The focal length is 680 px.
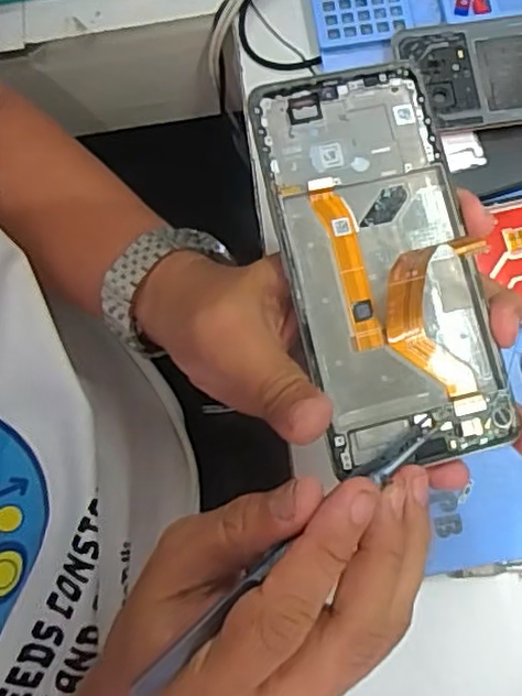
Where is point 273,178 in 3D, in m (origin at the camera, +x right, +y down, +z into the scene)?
(0.006, -0.069, 0.272)

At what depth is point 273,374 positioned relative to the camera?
0.853 ft

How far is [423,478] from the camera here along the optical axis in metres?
0.252

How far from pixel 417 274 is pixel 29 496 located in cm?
22.3

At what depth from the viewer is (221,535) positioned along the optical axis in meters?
0.251

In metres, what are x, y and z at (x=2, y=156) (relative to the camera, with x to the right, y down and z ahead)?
(-0.135, -0.105, 0.383)

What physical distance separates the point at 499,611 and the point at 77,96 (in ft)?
1.482

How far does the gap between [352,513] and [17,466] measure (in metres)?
0.196

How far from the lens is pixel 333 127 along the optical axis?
0.275 meters

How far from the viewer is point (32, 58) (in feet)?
1.571

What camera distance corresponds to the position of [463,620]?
34.9 centimetres

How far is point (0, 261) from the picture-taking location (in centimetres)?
34.9

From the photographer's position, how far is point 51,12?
0.468 m

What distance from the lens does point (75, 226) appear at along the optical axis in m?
0.364

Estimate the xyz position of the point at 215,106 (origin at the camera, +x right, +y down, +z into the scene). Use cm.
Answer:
(-3.4, -19.8, 54.7)

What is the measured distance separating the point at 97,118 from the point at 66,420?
29.1 cm

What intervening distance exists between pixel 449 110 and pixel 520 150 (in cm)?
4.7
